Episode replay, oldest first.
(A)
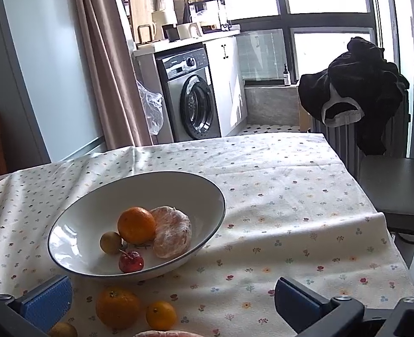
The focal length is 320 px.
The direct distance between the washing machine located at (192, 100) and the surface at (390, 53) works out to 138.8 centimetres.
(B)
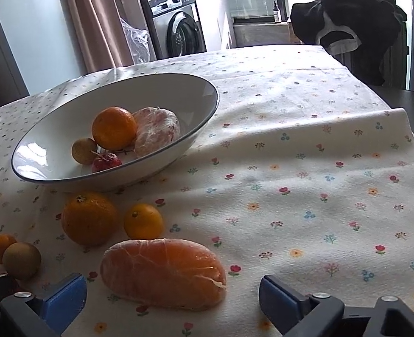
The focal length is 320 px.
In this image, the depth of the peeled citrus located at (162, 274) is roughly 15.8 centimetres.
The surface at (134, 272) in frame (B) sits 16.1 centimetres from the camera.
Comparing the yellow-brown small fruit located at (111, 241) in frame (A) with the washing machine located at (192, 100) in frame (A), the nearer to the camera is the yellow-brown small fruit.
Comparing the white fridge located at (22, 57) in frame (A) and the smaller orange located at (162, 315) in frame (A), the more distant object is the white fridge.
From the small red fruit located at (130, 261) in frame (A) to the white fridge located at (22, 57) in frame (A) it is 103.5 centimetres.
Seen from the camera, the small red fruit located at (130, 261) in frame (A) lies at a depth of 29.3 centimetres.
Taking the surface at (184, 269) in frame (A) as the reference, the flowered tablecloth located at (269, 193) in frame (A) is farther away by 10.5 centimetres.
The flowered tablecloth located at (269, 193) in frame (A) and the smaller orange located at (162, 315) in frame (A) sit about 23.3 centimetres from each other.
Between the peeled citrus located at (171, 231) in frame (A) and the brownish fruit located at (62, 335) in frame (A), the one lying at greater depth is the peeled citrus.
